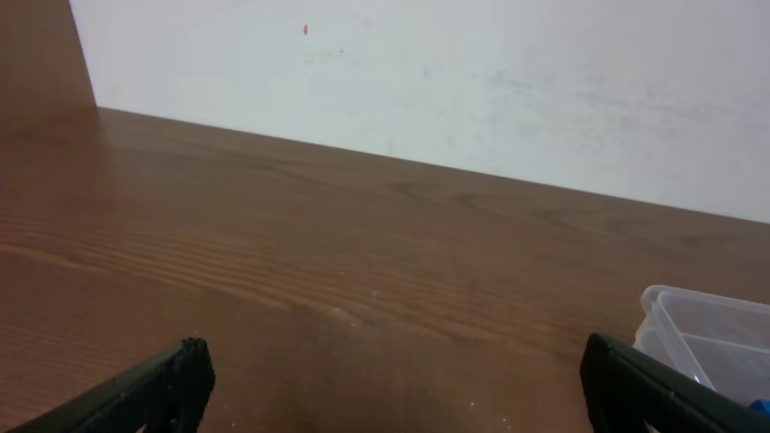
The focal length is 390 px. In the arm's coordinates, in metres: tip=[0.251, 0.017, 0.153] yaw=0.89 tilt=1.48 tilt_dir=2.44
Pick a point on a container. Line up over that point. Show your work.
Container: pixel (704, 331)
Where the gripper would land: below the image
Gap right in the image ≈ 0.226 m
Gap up in the image ≈ 0.116 m
Image right, in the arm's axes = (cos(yaw), sin(yaw)) = (cos(0.89), sin(0.89)) = (0.629, 0.777)
Image up, in the arm's axes = (-sin(yaw), cos(yaw)) = (-0.777, 0.629)
Move = gap right × image right + gap up × image up = 0.226 × (0.629, 0.777) + 0.116 × (-0.777, 0.629) = (0.052, 0.249) m
Target = tip + move = (0.251, 0.017) + (0.052, 0.249) = (0.303, 0.266) m
Length of the move = √(0.052² + 0.249²) = 0.254 m
Lined up already (within 0.02 m)? 0.254 ≥ 0.02, so no
